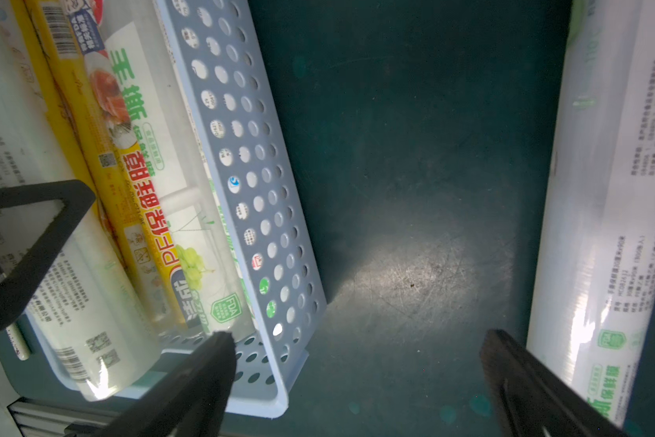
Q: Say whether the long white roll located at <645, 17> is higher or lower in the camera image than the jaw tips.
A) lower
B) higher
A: B
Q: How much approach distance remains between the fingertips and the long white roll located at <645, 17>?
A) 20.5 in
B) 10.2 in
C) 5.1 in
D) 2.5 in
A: D
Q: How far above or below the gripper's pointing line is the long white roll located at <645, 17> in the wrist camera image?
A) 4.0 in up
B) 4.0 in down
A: A
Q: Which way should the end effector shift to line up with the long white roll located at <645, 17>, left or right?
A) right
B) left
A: A
